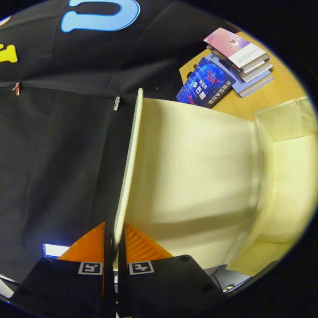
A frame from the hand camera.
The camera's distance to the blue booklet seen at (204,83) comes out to 42.2 cm.
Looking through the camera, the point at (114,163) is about 80.4 cm away.
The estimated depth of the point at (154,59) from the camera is 62.5 cm.
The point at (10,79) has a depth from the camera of 42.1 cm.
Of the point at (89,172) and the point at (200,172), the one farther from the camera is the point at (89,172).
